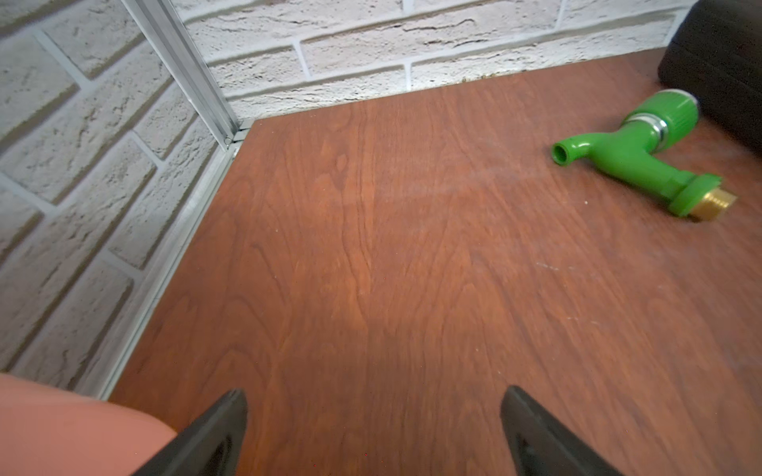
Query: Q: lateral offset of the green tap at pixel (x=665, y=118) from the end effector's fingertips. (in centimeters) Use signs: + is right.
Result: 21.9
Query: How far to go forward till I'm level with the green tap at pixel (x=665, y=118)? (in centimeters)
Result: 15.7
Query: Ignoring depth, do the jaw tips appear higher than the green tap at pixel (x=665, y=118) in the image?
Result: no
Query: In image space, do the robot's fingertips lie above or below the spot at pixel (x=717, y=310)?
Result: below
